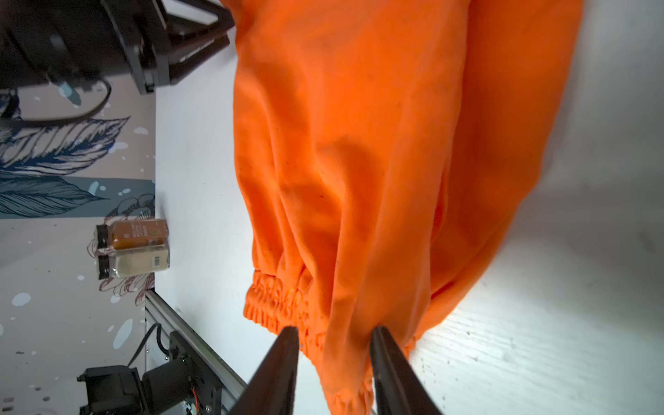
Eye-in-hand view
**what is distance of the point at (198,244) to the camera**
39.0 centimeters

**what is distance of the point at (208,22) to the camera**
23.2 centimeters

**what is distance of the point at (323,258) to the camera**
17.6 centimeters

